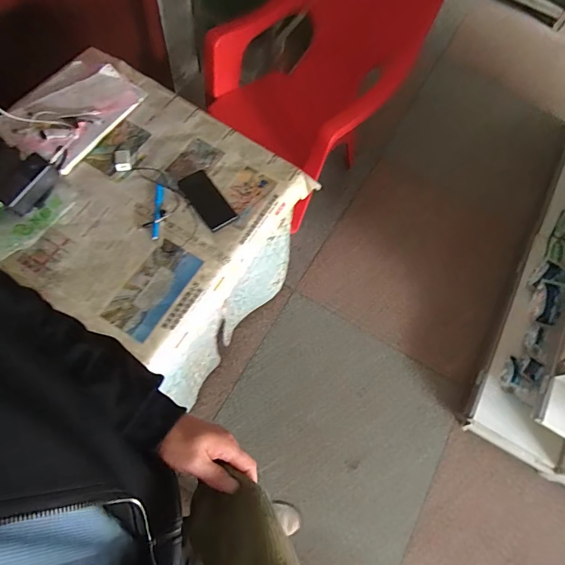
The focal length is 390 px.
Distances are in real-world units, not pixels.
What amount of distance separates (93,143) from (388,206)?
1.30 metres

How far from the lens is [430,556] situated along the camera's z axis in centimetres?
130.3

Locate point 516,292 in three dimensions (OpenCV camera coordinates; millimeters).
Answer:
(923, 40, 1558)

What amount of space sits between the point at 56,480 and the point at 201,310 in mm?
612

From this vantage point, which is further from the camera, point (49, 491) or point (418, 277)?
point (418, 277)

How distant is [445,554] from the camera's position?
130.5 cm

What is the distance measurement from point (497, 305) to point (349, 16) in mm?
1252

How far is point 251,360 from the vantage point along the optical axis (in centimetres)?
146.5

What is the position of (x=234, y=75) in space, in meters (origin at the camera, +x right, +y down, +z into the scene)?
(-0.183, -0.783, 1.489)

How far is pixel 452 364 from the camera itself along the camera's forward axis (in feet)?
4.88

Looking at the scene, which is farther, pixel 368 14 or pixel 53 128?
pixel 368 14

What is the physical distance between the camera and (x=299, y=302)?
61.52 inches

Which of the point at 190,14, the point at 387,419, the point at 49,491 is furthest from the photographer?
the point at 190,14

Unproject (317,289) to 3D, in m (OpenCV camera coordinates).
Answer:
(0.140, 0.028, 1.589)

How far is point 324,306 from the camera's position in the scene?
61.75 inches

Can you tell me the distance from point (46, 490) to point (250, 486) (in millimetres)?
236

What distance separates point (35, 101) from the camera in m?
0.93

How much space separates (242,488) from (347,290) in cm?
121.8

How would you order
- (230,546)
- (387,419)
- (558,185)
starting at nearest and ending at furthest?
(230,546), (387,419), (558,185)

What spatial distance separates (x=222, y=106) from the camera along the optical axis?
4.897 feet

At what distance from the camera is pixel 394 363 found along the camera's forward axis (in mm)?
1493

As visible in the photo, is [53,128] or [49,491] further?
[53,128]

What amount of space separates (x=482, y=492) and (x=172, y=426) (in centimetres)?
137.6
